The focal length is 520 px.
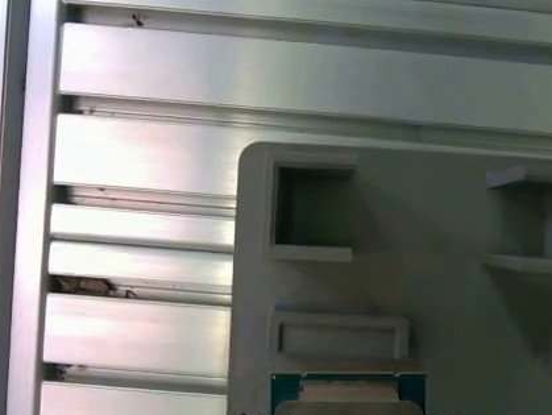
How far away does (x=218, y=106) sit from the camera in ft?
0.769

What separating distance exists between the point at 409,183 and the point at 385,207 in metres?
0.014

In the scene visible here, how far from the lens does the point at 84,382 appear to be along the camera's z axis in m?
0.237

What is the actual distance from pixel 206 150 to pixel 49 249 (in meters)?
0.084

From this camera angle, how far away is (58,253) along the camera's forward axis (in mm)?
238

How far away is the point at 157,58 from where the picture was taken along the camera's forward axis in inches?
9.31

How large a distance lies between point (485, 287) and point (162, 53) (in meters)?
0.174

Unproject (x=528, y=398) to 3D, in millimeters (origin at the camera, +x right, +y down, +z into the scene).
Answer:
(112, 84, 217)

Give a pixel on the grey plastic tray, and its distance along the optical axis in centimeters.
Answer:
(451, 312), 22.0 centimeters

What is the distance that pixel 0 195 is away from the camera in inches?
9.40

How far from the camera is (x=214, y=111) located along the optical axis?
0.235 metres

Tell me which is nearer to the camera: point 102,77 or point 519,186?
point 519,186

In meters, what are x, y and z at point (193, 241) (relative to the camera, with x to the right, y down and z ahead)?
(-0.036, 0.015, 0.234)

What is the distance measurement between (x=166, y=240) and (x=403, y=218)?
10.4 cm

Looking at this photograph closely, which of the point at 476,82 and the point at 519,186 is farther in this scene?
the point at 476,82

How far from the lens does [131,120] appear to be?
23.7 cm

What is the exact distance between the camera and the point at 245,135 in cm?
23.3
